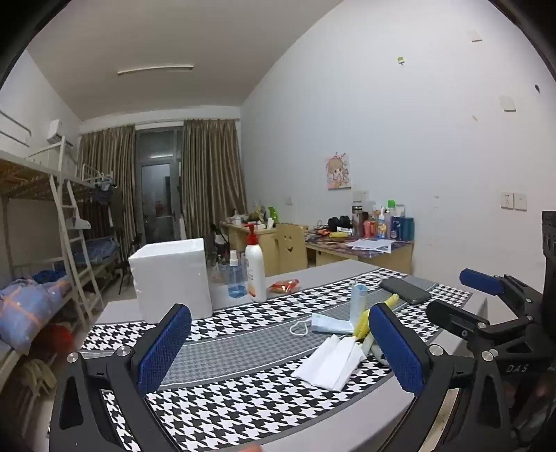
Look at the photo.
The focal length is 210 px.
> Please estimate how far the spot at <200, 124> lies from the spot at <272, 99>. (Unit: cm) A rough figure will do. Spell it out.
One hundred sixty-seven centimetres.
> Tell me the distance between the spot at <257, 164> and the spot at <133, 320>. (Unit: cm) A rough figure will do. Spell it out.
Three hundred twenty-six centimetres.
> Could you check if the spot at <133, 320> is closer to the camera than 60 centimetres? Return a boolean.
True
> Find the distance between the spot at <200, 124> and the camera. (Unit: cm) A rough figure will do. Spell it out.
Three hundred forty-four centimetres.
